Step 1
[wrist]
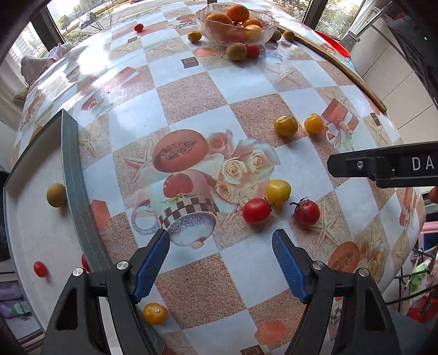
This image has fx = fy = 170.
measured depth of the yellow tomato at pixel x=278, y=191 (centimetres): 13.0
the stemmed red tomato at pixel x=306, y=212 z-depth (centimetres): 12.6
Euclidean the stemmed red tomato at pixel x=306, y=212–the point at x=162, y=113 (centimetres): 17.0
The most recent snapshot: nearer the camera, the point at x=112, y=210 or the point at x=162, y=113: point at x=112, y=210
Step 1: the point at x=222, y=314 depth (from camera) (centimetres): 12.1
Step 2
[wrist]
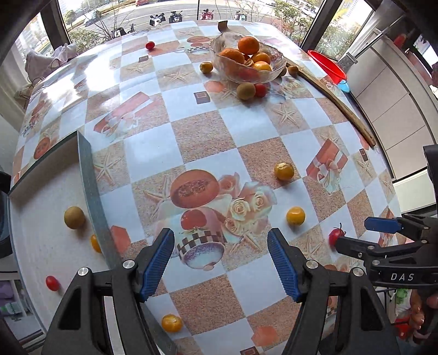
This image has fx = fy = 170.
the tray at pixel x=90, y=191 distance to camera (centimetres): 14.3
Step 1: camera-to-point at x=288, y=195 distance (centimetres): 13.0
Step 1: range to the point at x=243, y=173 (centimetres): 14.9
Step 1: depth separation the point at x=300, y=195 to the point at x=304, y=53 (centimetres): 5.5
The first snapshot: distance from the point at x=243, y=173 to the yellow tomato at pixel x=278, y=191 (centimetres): 3.5
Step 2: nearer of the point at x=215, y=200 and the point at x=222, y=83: point at x=215, y=200
